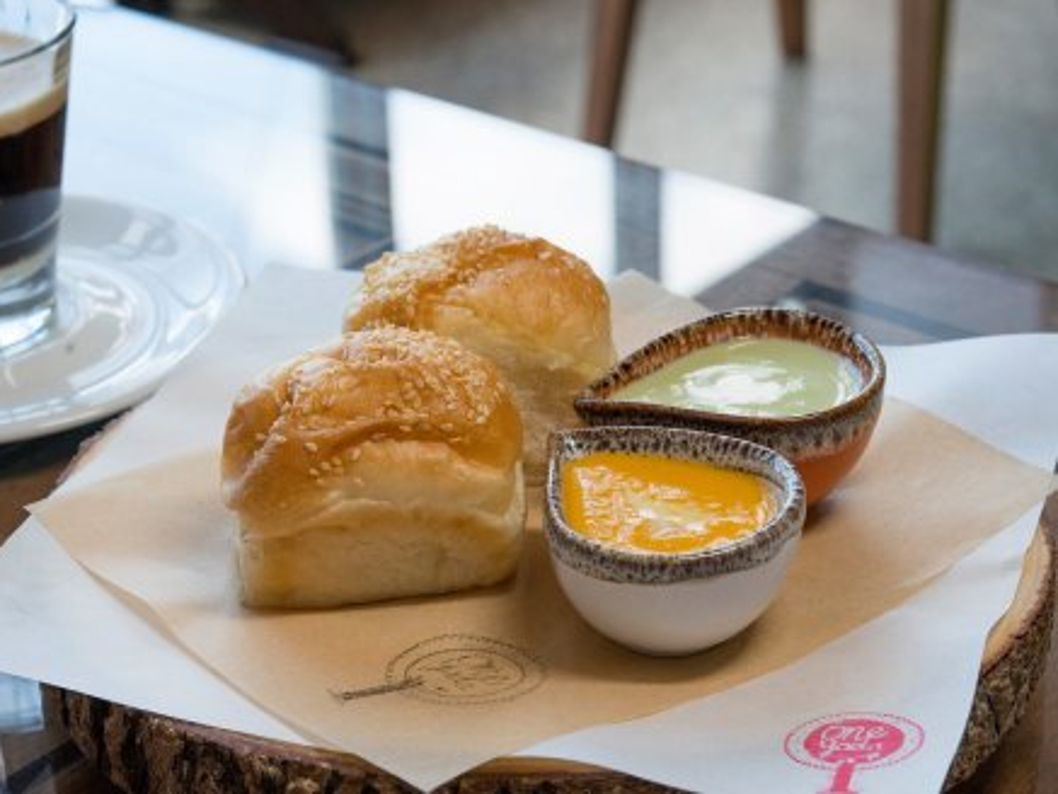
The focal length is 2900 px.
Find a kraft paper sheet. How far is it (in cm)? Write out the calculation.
Position in the image: (526, 618)
Edge pixels: (69, 553), (1042, 495)
Apparent span = sqrt((1042 - 69)^2 + (553 - 495)^2) = 975 px
Physical span ≈ 21.9 cm
Distance from the camera = focal length * physical span / apparent span = 2900 * 21.9 / 975 = 65.1 cm
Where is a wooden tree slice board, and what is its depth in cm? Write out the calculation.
Position in the image: (340, 773)
Edge pixels: (100, 766), (1044, 657)
Apparent span = sqrt((1044 - 100)^2 + (766 - 657)^2) = 950 px
Physical span ≈ 20.2 cm
Distance from the camera = focal length * physical span / apparent span = 2900 * 20.2 / 950 = 61.7 cm
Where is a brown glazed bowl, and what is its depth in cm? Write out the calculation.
Position in the image: (780, 434)
Edge pixels: (591, 383), (880, 407)
Apparent span = sqrt((880 - 591)^2 + (407 - 383)^2) = 290 px
Physical span ≈ 6.7 cm
Distance from the camera = focal length * physical span / apparent span = 2900 * 6.7 / 290 = 67.0 cm
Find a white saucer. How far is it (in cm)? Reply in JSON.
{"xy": [47, 381], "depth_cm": 78.8}
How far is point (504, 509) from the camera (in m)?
0.663
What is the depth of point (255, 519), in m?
0.660
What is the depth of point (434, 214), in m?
0.881
